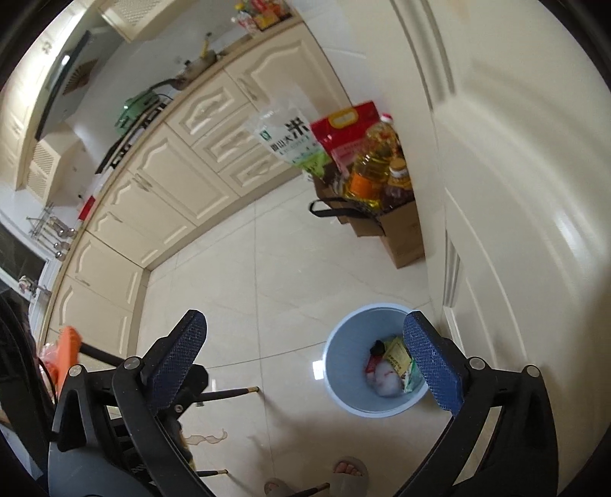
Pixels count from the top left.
**Question:** depth of the surface at column 387, row 250
Tell me briefly.
**Answer:** Estimated at 82.1 centimetres.

**Question:** depth of the surface at column 111, row 322
Tell me briefly.
**Answer:** Estimated at 129.2 centimetres.

**Question:** depth of the surface at column 297, row 160
Tell me briefly.
**Answer:** Estimated at 112.5 centimetres.

